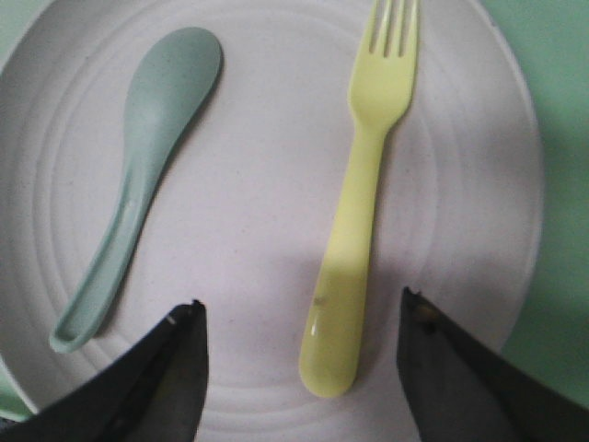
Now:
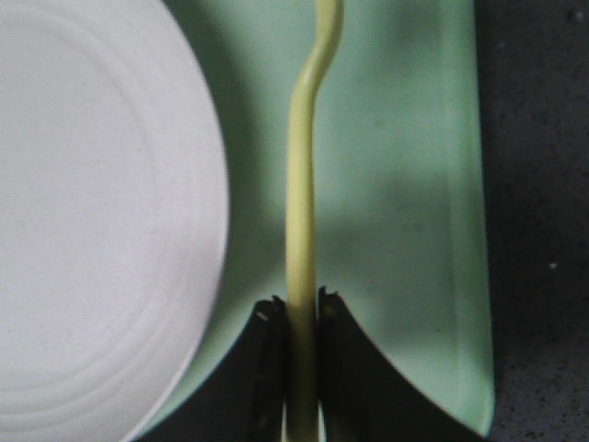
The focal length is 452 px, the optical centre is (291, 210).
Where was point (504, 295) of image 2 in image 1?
out of view
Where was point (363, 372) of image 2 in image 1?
on the gripper
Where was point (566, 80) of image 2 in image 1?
out of view
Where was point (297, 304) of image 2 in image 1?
moved
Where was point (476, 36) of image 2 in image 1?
out of view
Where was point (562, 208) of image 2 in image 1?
out of view
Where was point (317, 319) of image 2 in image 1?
on the gripper
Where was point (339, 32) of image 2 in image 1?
out of view
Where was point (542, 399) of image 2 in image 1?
out of view
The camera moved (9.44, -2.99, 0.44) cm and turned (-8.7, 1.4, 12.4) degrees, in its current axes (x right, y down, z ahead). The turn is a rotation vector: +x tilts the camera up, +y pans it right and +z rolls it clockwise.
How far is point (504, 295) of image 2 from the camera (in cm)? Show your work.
In image 1: out of view, so can't triangulate
Estimated depth ≈ 16.1 cm
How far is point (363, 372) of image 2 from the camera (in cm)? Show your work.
In image 1: it moves with the camera, so can't triangulate
Estimated depth ≈ 7.9 cm
